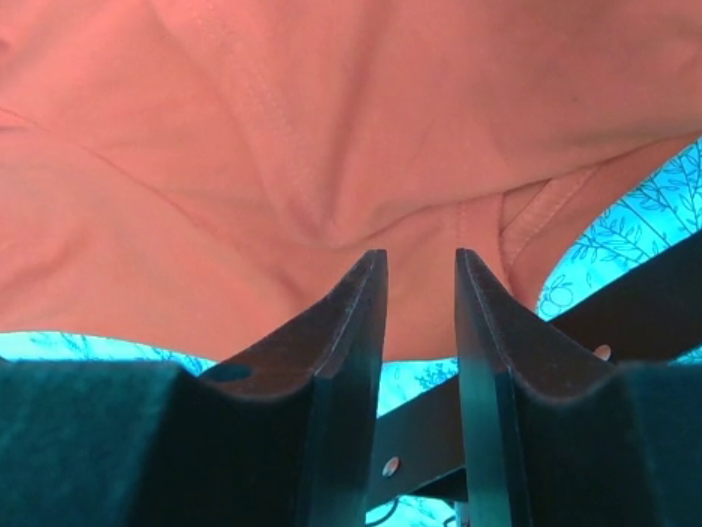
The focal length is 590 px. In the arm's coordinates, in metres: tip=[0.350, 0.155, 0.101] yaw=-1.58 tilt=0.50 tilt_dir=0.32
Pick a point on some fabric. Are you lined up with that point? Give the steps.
Fabric: pixel (395, 15)
Going straight down, the gripper lands at: (461, 148)
Gap right in the image ≈ -0.025 m
Gap up in the image ≈ 0.050 m
Image right, in the arm's axes = (cos(yaw), sin(yaw)) = (cos(-1.58), sin(-1.58)) = (-0.009, -1.000)
Image up, in the arm's axes = (-sin(yaw), cos(yaw)) = (1.000, -0.009)
Move = gap right × image right + gap up × image up = -0.025 × (-0.009, -1.000) + 0.050 × (1.000, -0.009) = (0.050, 0.025) m
New position = tip + move = (0.350, 0.155) + (0.050, 0.025) = (0.400, 0.180) m
Length of the move = √(0.050² + 0.025²) = 0.056 m
Lined up (within 0.02 m)? 0.056 ≥ 0.02, so no
